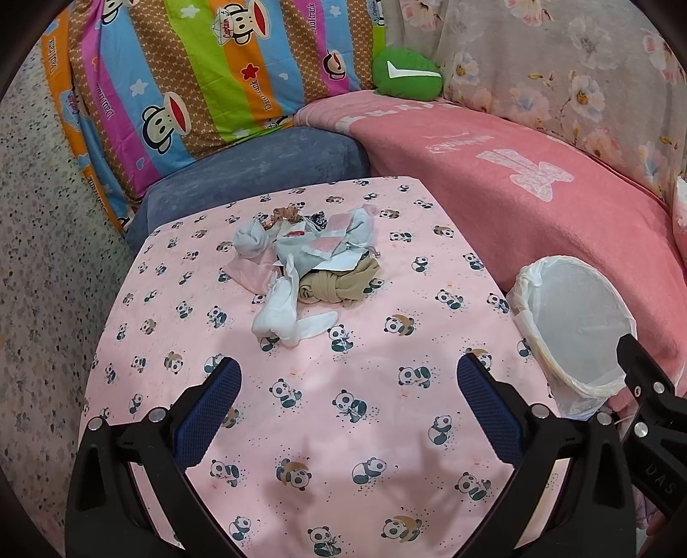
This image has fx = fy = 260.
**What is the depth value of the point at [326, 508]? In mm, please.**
The camera sees the point at [326, 508] at a depth of 173 millimeters.

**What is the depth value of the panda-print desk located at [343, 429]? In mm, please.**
The camera sees the panda-print desk located at [343, 429] at a depth of 228 millimeters.

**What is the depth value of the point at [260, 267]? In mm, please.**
The camera sees the point at [260, 267] at a depth of 355 millimeters.

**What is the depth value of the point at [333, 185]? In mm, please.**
The camera sees the point at [333, 185] at a depth of 543 millimeters.

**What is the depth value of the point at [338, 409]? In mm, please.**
The camera sees the point at [338, 409] at a depth of 243 millimeters.

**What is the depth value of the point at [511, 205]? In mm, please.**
The camera sees the point at [511, 205] at a depth of 437 millimeters.

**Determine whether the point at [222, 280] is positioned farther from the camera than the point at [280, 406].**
yes

